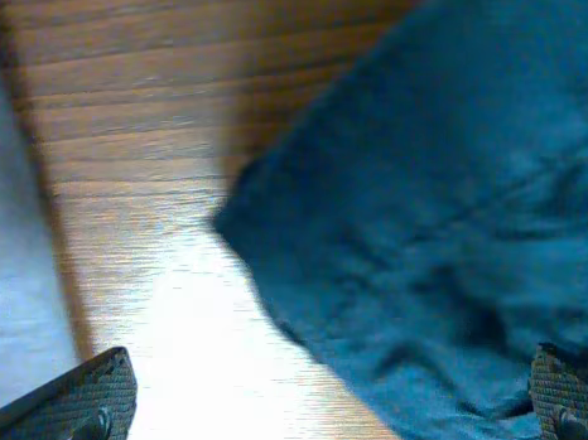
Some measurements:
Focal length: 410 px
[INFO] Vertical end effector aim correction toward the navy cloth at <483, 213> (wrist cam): Up.
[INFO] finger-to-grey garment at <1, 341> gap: 11.0 centimetres.
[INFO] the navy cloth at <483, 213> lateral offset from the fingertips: Right by 3.8 centimetres.
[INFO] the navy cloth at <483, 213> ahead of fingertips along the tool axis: 2.4 centimetres.
